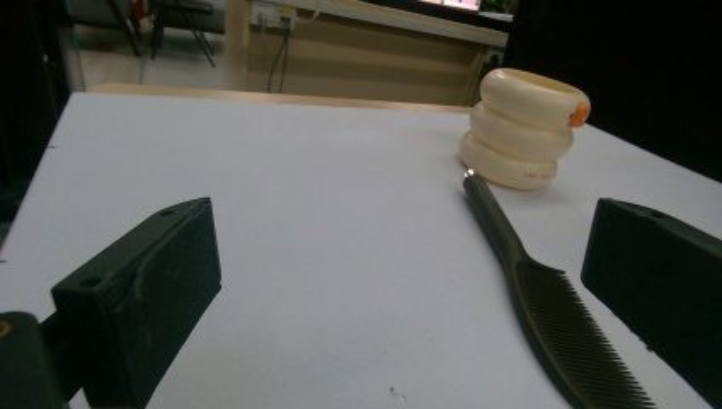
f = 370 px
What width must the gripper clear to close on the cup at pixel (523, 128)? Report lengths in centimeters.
roughly 9.9 centimeters
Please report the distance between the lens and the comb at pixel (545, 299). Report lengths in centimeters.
22.6 centimeters, roughly.
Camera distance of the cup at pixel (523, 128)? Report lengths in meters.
About 0.340 meters.
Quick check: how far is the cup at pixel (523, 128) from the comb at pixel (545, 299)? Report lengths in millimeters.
175 millimeters
